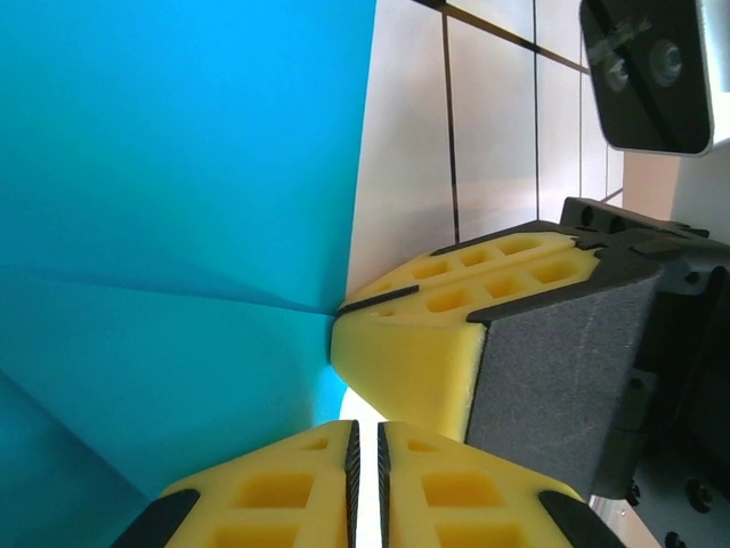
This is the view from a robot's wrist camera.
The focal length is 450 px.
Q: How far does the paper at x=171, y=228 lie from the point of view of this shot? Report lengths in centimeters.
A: 8.1 cm
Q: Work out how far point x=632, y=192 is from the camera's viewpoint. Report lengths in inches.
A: 19.7 in
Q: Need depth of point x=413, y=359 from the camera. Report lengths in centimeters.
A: 9.7 cm
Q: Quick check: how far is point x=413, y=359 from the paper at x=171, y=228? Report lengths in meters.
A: 0.055 m
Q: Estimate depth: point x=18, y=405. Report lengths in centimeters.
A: 6.4 cm
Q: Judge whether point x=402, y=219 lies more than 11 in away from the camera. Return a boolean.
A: False
